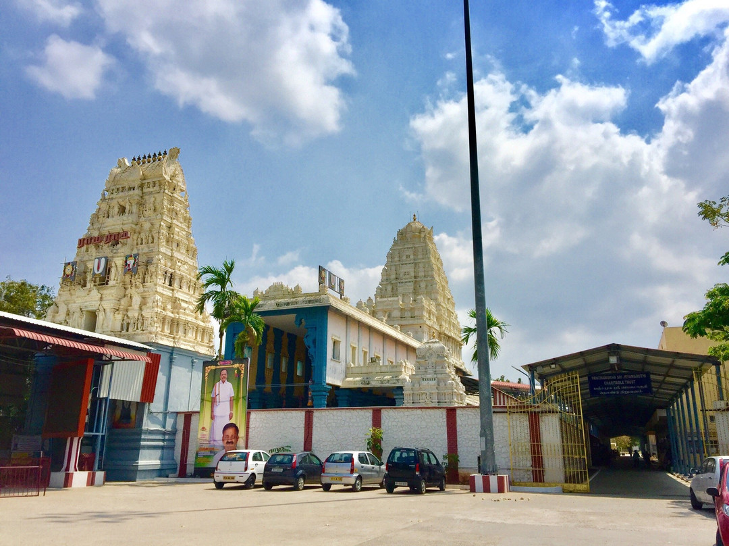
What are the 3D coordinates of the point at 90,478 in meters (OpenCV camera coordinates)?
(-11.20, 8.41, 23.14)

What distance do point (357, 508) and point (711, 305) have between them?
12.4 m

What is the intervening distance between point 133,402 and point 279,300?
9570mm

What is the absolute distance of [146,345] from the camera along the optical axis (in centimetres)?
2905

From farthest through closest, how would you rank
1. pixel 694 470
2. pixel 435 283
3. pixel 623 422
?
pixel 435 283 → pixel 623 422 → pixel 694 470

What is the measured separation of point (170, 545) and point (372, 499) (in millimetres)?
8192

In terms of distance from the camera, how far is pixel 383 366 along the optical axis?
33188mm

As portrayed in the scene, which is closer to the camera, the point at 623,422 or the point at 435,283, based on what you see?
the point at 623,422

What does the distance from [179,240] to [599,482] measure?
32808 mm

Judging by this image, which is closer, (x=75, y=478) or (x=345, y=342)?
(x=75, y=478)

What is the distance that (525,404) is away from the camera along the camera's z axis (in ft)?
68.4

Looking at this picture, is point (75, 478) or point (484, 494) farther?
point (75, 478)

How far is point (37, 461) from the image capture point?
79.8 ft

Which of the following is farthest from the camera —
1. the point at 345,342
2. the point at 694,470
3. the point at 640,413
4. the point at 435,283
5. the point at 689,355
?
the point at 435,283

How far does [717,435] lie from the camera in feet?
61.3

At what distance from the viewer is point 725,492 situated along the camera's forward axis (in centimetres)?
688

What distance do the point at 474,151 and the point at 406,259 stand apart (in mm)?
44430

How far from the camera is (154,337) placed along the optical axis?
37625 millimetres

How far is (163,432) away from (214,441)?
4065 millimetres

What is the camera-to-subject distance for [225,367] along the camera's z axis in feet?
83.6

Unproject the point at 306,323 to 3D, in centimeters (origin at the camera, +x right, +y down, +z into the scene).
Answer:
(-332, 286, 3212)

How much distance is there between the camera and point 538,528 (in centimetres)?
996

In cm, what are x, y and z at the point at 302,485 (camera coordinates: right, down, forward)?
(-209, 718, 1912)
